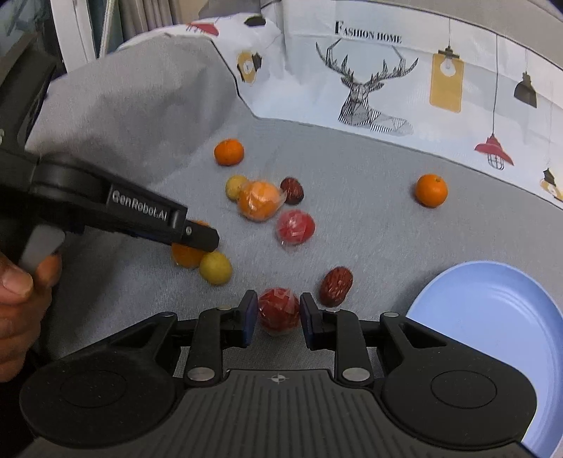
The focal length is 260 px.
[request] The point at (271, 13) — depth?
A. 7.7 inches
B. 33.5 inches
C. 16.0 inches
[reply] C
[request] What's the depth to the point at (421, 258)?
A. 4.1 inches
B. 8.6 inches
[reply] B
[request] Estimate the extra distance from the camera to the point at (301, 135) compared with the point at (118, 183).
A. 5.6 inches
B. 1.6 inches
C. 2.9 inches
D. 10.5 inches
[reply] D
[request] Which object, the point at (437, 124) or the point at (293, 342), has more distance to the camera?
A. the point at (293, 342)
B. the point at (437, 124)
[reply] B
